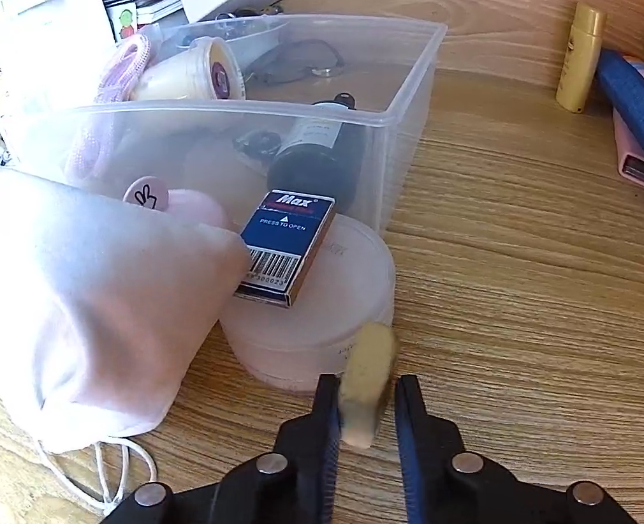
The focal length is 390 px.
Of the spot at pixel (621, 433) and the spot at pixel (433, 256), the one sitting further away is the spot at pixel (433, 256).
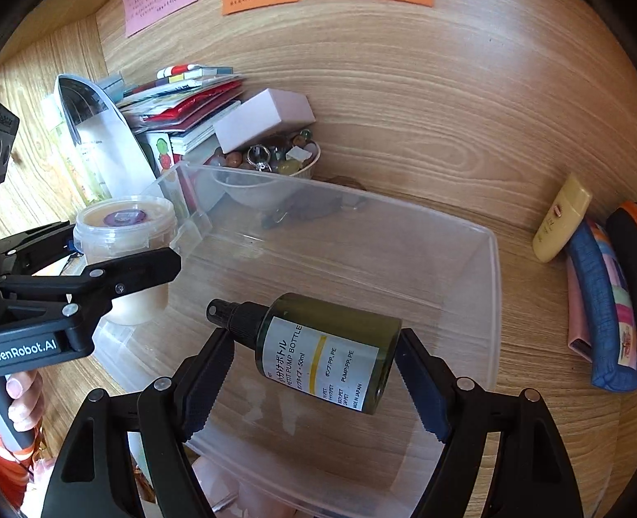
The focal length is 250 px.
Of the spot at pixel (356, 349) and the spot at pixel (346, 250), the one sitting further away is the spot at pixel (346, 250).
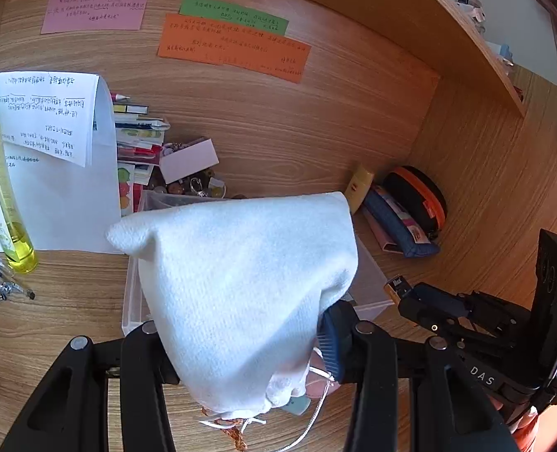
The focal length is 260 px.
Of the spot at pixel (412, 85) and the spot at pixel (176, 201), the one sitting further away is the spot at pixel (412, 85).
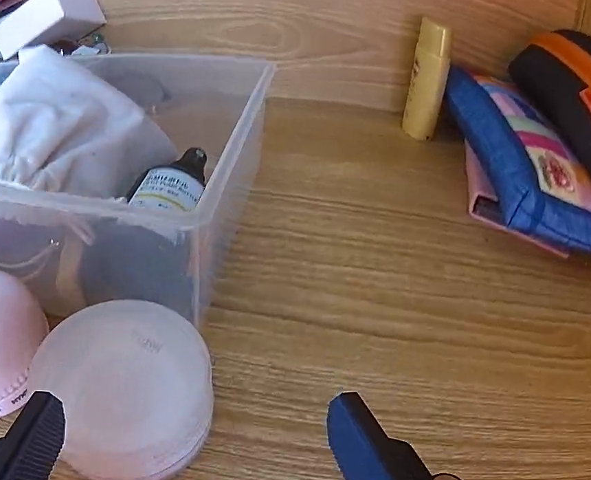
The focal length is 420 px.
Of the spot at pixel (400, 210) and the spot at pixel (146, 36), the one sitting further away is the spot at pixel (146, 36).
